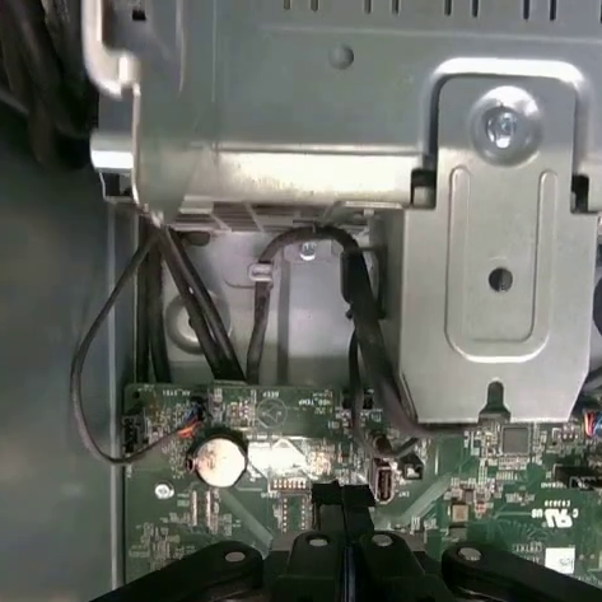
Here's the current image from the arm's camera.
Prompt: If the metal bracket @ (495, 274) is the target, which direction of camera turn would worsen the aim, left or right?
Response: Left.

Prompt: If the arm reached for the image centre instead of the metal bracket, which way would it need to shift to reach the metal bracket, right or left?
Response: Right.

